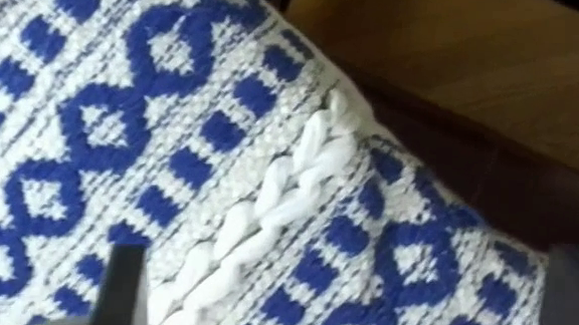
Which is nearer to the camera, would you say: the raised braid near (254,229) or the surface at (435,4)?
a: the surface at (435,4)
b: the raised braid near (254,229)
b
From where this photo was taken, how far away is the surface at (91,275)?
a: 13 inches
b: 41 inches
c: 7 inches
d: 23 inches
a
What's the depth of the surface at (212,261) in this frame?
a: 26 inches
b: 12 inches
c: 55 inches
b
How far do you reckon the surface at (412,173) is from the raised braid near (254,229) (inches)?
3 inches
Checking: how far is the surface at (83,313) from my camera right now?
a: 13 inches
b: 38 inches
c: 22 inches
a
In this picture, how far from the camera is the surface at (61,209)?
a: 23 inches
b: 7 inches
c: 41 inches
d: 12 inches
d
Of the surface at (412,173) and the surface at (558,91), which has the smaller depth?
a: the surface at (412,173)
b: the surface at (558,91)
a
